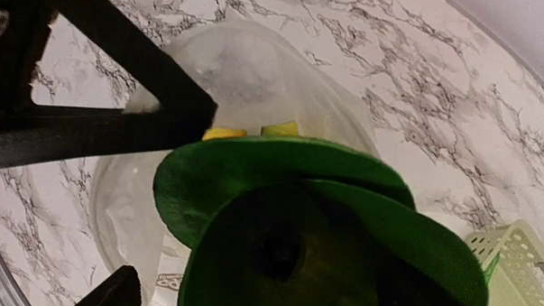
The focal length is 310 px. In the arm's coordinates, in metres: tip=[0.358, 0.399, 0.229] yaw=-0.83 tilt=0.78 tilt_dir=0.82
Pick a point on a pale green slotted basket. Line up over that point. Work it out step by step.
Pale green slotted basket: pixel (511, 253)
Where the gripper would land: (274, 246)
Error right in the picture ≈ 0.252 m
Error up in the picture ≈ -0.035 m
Picture right, in the arm's axes = (cos(yaw), sin(yaw)) = (cos(-0.83), sin(-0.83)) = (0.675, -0.738)
Picture up, in the arm's axes = (-sin(yaw), cos(yaw)) = (0.738, 0.675)
Move = error right × picture right + error up × picture up = 0.252 × (0.675, -0.738) + (-0.035) × (0.738, 0.675) = (0.144, -0.210) m
Target = tip + move = (0.358, 0.399) + (0.144, -0.210) = (0.502, 0.189) m
Distance to move = √(0.144² + (-0.210)²) = 0.255 m
Lined up already (within 0.02 m)? 0.255 ≥ 0.02, so no
